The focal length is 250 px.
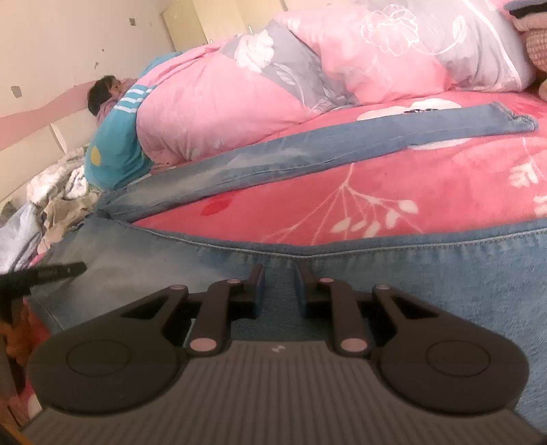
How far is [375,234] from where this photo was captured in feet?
0.519

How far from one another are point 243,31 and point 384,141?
2044 millimetres

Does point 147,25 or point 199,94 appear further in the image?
point 147,25

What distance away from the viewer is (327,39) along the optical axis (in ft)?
1.287

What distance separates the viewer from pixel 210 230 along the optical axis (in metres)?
0.248

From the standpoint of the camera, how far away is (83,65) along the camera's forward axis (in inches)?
39.79

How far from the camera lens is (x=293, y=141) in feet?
1.324

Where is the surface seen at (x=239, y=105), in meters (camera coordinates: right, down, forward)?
(-0.074, -0.205, 0.464)

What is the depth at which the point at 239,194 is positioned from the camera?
1.002 feet

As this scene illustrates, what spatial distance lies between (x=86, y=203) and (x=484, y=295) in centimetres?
85.2

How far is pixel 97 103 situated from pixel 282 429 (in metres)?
1.439

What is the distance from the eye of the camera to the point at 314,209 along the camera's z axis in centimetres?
21.8

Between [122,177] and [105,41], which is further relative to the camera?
[105,41]

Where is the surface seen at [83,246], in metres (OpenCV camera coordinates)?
(-0.292, 0.054, 0.300)

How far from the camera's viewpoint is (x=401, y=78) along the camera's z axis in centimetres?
39.5

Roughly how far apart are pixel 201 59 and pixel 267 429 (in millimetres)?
662

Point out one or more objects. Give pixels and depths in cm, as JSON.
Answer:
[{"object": "red floral bed cover", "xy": [410, 192], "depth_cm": 18.4}]

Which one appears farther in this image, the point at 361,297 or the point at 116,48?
the point at 116,48
